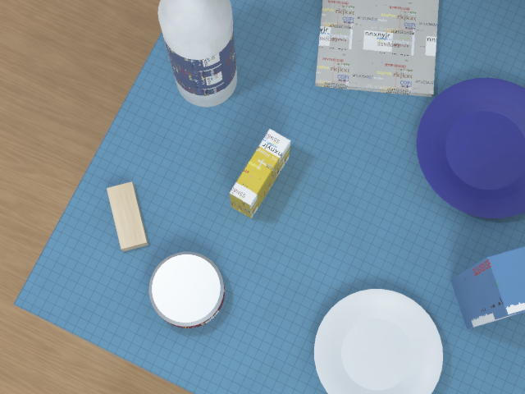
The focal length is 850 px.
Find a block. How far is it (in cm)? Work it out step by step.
Pixel: (127, 217)
Edge pixels: (119, 184), (135, 248)
Apparent size = √((135 - 119)² + (248 - 184)²) = 66 px
True size ≈ 7.9 cm
Distance = focal length × true size / apparent size = 850 × 7.9 / 66 = 101.7 cm
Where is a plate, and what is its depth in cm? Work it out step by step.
Pixel: (378, 345)
Edge pixels: (315, 341), (440, 341)
Apparent size = 440 - 315 = 125 px
True size ≈ 14.2 cm
Distance = focal length × true size / apparent size = 850 × 14.2 / 125 = 96.6 cm
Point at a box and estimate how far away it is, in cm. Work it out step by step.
Pixel: (260, 173)
Edge pixels: (237, 210), (283, 136)
Apparent size = √((283 - 237)² + (210 - 136)²) = 87 px
True size ≈ 10.5 cm
Distance = focal length × true size / apparent size = 850 × 10.5 / 87 = 102.6 cm
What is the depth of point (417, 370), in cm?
96.6
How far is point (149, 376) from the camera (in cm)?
164.9
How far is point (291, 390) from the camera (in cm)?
97.0
